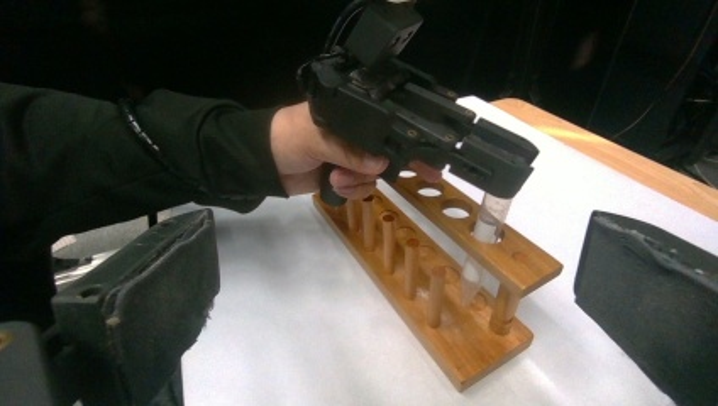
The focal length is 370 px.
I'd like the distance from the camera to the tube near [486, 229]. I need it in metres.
About 0.234m

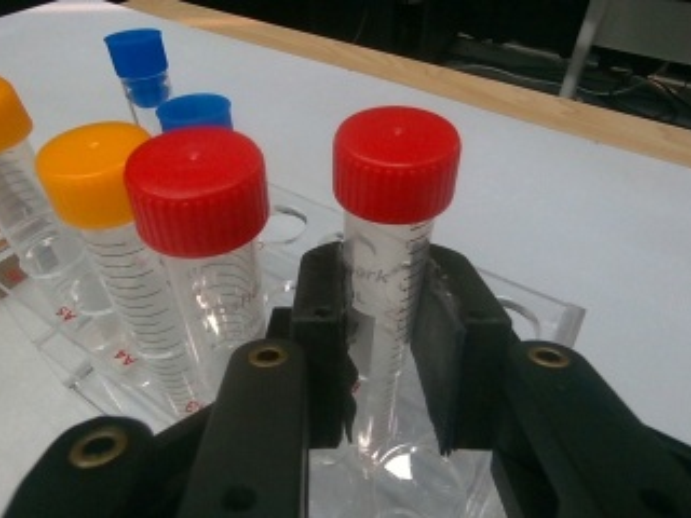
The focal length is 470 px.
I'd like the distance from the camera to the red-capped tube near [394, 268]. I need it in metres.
About 0.079m

